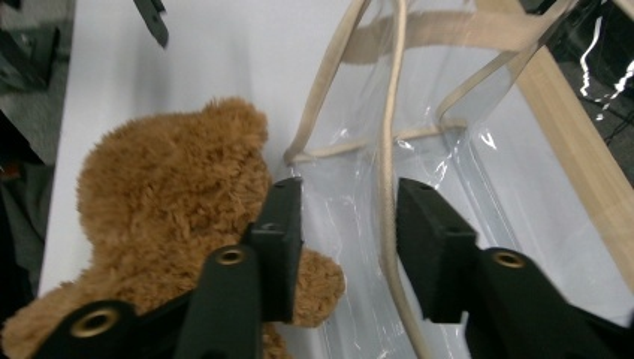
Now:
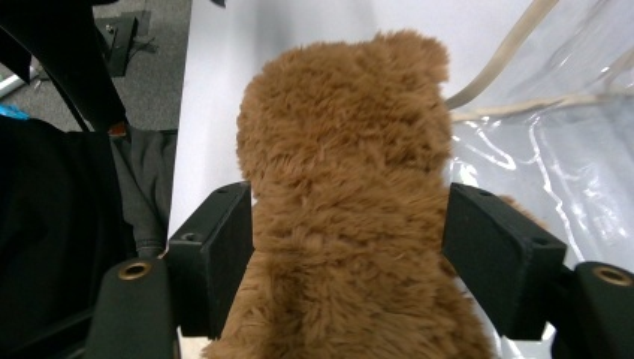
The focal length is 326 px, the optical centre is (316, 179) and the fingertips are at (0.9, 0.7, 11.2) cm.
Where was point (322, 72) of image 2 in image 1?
[137, 153]
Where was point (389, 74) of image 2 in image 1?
[201, 148]
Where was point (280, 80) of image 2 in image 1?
[102, 160]
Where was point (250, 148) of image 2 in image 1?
[84, 220]
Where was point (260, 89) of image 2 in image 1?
[87, 167]
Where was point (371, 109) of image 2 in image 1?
[174, 186]
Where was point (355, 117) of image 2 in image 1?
[157, 195]
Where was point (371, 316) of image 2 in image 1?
out of view
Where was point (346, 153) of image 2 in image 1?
[153, 226]
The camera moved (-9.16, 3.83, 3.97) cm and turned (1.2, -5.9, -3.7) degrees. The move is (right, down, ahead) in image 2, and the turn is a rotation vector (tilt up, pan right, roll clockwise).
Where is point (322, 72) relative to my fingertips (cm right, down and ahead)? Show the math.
Match in image 1: (137, 153)
Lens distortion: small
Without the rotation = (137, 153) rotated by (-1.2, 5.9, 3.7) degrees = (180, 151)
Parallax in x = 180 - 322 = -142 px
Pixels from centre = 180 - 316 = -136 px
Depth = (focal length * move right - pixels from centre * move ahead) / parallax = (326 * (-9.16) - (-136) * 3.97) / (-142) = (-2986.16 - (-539.92)) / (-142) = -2446.24 / (-142) = 17.2 cm
Right of the camera = (x - centre x) * depth / focal length = (322 - 316) * 17.2 / 326 = 0.3 cm
Down from the camera = (y - centre y) * depth / focal length = (72 - 179) * 17.2 / 326 = -5.6 cm
From the fingertips = (right, down, depth) - fingertips = (0.3, -5.6, 17.2) - (0.9, 0.7, 11.2) = (-0.6, -6.3, 6.0) cm
Between the fingers? no
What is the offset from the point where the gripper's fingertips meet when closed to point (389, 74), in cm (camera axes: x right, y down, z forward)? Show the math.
Match in image 1: (201, 148)
Lens distortion: small
Without the rotation = (201, 148) rotated by (-1.2, 5.9, 3.7) degrees = (240, 150)
Parallax in x = 240 - 389 = -149 px
Pixels from centre = 240 - 316 = -76 px
Depth = (focal length * move right - pixels from centre * move ahead) / parallax = (326 * (-9.16) - (-76) * 3.97) / (-149) = (-2986.16 - (-301.72)) / (-149) = -2684.44 / (-149) = 18.0 cm
Right of the camera = (x - centre x) * depth / focal length = (389 - 316) * 18.0 / 326 = 4.0 cm
Down from the camera = (y - centre y) * depth / focal length = (74 - 179) * 18.0 / 326 = -5.8 cm
From the fingertips = (right, down, depth) - fingertips = (4.0, -5.8, 18.0) - (0.9, 0.7, 11.2) = (3.1, -6.5, 6.8) cm
Between the fingers? no
